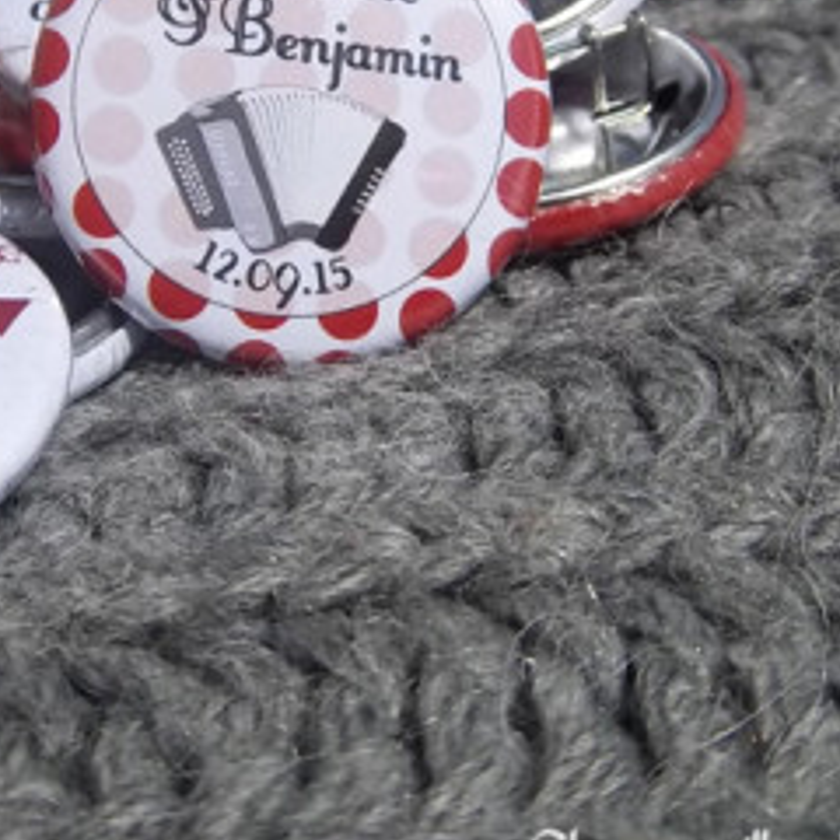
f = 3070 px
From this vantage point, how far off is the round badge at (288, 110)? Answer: ~19.6 cm
